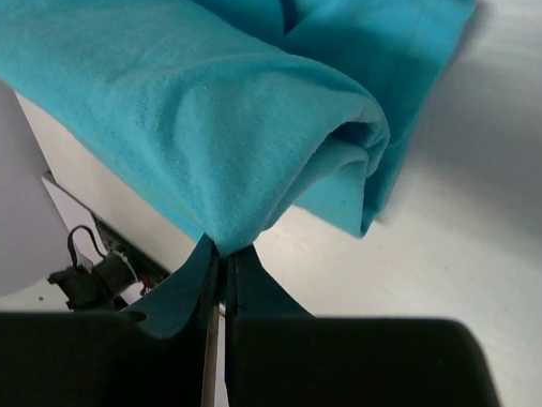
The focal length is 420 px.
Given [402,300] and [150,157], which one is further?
[402,300]

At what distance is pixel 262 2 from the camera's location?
211 millimetres

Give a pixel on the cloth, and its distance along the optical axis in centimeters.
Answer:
(194, 109), 14.0 centimeters

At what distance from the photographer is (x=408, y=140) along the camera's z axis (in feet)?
0.73

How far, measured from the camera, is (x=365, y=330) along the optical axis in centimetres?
3.4

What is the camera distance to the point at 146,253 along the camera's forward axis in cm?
65.4

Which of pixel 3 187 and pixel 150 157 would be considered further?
pixel 3 187

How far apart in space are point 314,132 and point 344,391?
4.50 inches

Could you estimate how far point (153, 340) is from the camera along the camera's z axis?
4.3 centimetres

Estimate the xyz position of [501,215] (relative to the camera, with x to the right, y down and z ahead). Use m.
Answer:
(0.116, 0.006, 0.217)

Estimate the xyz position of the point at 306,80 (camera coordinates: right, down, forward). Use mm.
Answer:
(13, -45, 154)

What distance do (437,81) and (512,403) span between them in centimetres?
22.1

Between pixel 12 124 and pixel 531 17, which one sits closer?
pixel 531 17

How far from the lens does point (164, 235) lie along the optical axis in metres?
0.55

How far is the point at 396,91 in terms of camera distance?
205mm

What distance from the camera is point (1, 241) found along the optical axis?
0.81 metres

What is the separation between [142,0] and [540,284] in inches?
9.41

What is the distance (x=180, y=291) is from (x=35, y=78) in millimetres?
117
